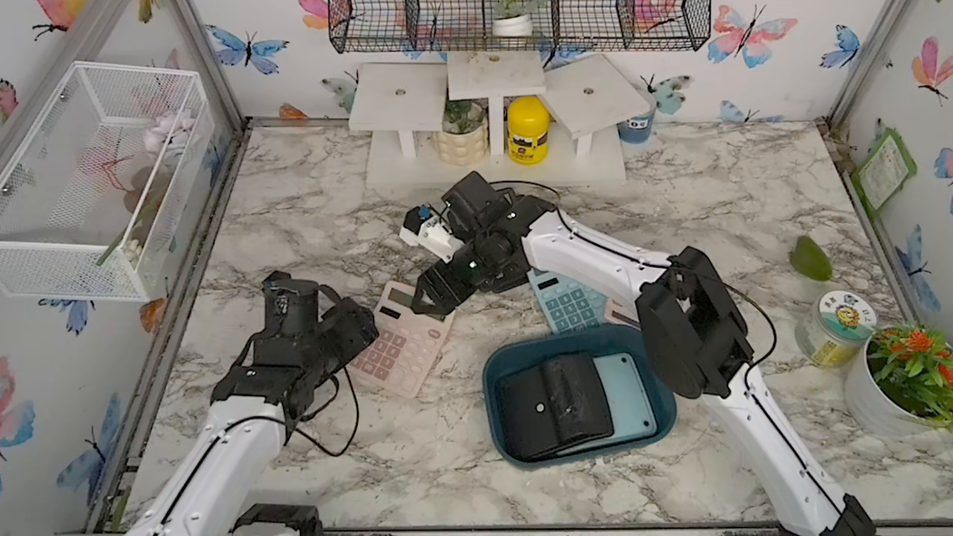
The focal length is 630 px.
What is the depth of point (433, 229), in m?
0.901
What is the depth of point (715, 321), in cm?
63.4
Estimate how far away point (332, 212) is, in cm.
110.3
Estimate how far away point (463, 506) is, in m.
0.807
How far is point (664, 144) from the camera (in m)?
1.204
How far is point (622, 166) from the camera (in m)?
1.149
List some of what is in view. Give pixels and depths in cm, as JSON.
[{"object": "cream bubble plant pot", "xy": [463, 138], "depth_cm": 110.0}, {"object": "blue can", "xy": [637, 130], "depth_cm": 116.8}, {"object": "yellow plastic jar", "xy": [528, 119], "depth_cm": 107.2}]
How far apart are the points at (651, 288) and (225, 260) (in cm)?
73.5
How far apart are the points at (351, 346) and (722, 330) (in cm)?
43.8
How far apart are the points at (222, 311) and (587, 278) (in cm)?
61.7
